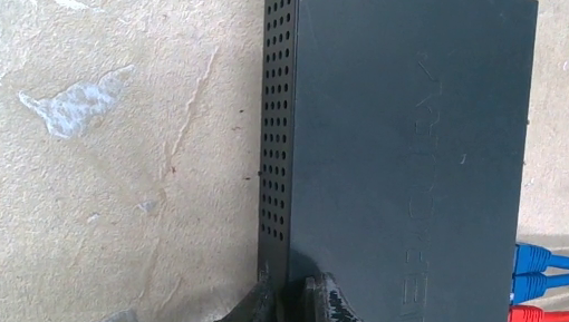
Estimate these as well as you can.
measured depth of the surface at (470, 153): 16.6 cm
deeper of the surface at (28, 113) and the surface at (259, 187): The surface at (259, 187)
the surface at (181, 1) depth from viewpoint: 15.0 cm
